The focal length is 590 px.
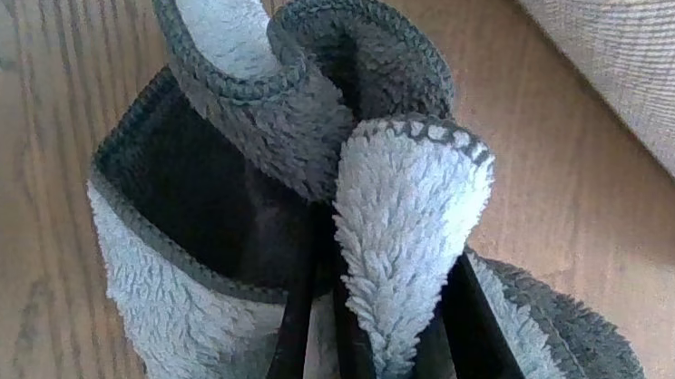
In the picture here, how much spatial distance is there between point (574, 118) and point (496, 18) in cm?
7.3

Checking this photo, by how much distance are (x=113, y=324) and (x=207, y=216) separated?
8.1 cm

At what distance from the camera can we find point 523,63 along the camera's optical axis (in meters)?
0.293

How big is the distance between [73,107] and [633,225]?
30.6 cm

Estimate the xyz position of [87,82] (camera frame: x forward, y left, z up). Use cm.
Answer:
(19.9, 8.4, 3.6)

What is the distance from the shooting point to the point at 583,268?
13.07 inches

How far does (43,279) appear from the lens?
195 millimetres

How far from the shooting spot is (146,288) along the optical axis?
0.433ft

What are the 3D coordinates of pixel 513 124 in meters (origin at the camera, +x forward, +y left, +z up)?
(0.295, -0.086, 0.031)

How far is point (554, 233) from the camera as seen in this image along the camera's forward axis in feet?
1.043

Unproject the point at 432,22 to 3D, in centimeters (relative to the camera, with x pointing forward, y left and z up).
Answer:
(26.5, -4.1, 7.3)

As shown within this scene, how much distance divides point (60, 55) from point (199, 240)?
0.089 m

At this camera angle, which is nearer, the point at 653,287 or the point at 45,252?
the point at 45,252

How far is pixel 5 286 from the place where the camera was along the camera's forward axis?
18.9cm

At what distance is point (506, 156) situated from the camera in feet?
0.968

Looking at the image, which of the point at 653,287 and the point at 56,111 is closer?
the point at 56,111

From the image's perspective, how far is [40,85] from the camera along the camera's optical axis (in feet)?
0.629

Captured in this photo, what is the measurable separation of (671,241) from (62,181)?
34.6 centimetres

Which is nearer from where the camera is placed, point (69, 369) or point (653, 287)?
point (69, 369)

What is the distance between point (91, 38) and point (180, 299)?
4.47 inches

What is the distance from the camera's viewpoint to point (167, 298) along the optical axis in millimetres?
130
